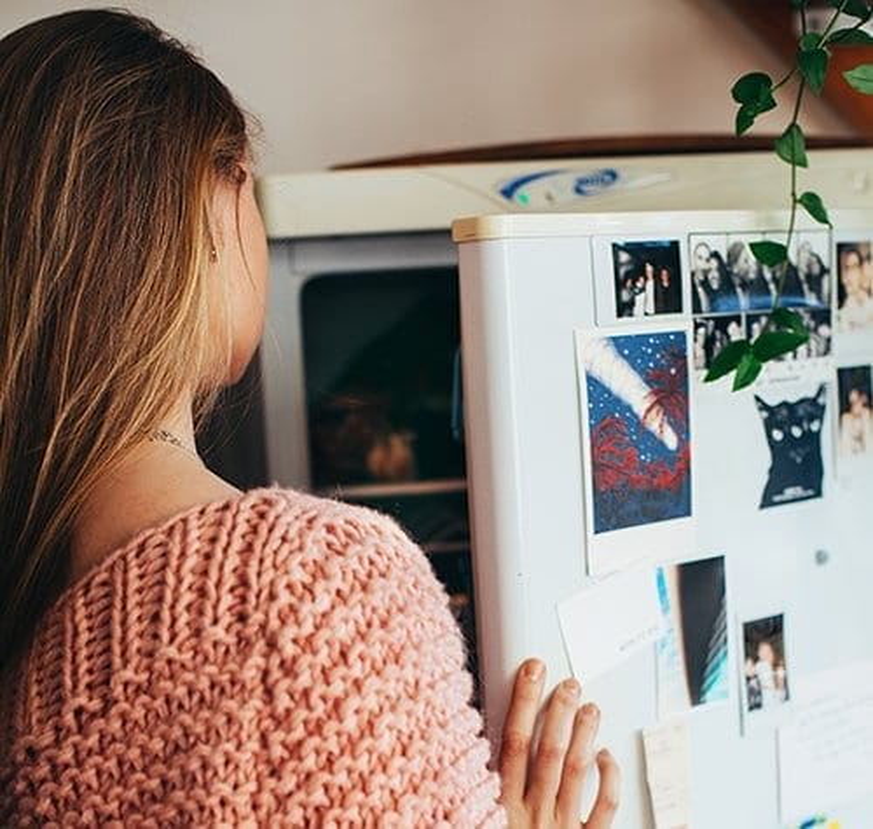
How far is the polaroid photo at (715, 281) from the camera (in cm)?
97.6
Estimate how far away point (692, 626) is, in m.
0.977
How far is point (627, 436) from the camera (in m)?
0.931
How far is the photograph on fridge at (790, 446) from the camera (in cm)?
102.6
